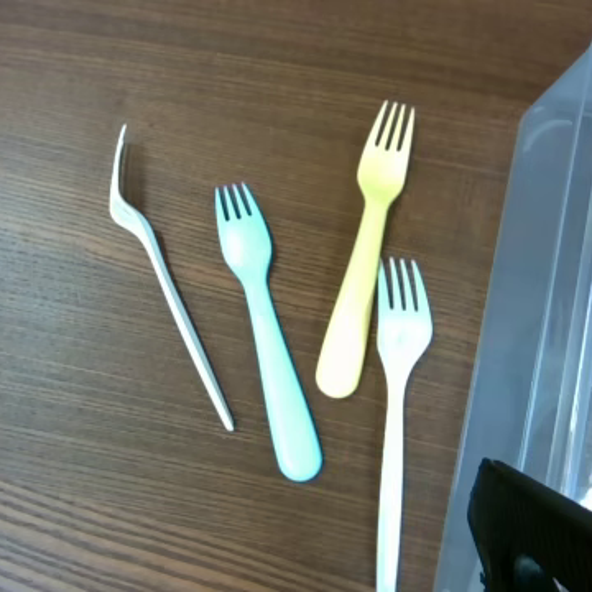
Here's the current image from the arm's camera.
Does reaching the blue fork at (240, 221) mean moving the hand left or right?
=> right
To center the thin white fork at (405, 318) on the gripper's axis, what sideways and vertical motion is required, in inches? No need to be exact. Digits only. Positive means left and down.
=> -4, 2
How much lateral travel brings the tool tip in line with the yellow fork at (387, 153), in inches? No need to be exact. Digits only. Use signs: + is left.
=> -4
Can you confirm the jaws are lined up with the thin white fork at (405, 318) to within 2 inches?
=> no
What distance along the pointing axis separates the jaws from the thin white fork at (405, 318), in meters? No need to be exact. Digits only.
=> 0.16
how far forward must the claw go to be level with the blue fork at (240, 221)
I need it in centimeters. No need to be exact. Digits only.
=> 20
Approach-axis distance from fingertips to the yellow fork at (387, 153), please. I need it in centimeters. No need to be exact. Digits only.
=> 22
